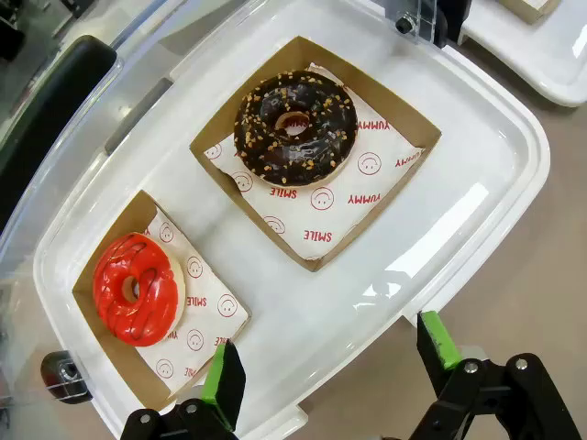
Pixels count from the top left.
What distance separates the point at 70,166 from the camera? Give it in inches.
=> around 11.3 in
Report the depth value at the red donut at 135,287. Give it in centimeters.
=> around 25.0 cm
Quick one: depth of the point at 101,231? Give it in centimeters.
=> around 29.4 cm
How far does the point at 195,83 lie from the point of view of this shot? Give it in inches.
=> around 11.4 in
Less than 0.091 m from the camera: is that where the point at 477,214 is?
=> no
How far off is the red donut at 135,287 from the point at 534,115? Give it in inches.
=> around 14.4 in
